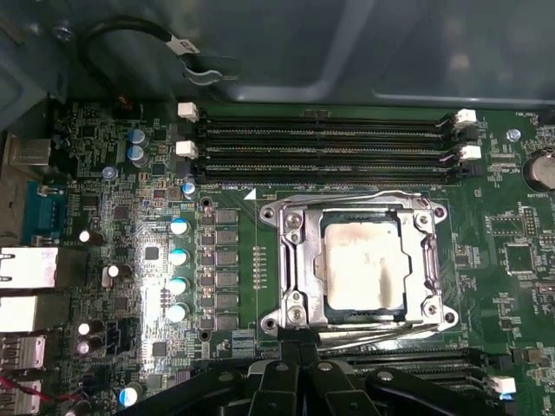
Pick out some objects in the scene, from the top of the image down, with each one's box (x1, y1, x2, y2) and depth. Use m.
1. black cable: [77, 16, 172, 106], 0.131 m
2. green motherboard: [56, 102, 555, 415], 0.174 m
3. black RAM slot: [206, 117, 441, 133], 0.184 m
4. blue silver capacitor: [127, 129, 149, 147], 0.176 m
5. black RAM slot: [206, 129, 441, 145], 0.188 m
6. black RAM slot: [198, 135, 454, 152], 0.183 m
7. blue silver capacitor: [127, 146, 148, 168], 0.174 m
8. black RAM slot: [206, 153, 456, 168], 0.190 m
9. black RAM slot: [197, 170, 454, 185], 0.178 m
10. blue silver capacitor: [181, 181, 196, 199], 0.174 m
11. blue silver capacitor: [170, 218, 191, 237], 0.169 m
12. blue silver capacitor: [168, 249, 190, 266], 0.167 m
13. blue silver capacitor: [166, 276, 189, 296], 0.165 m
14. black RAM slot: [323, 349, 467, 363], 0.173 m
15. black RAM slot: [346, 359, 473, 372], 0.175 m
16. blue silver capacitor: [118, 382, 143, 407], 0.154 m

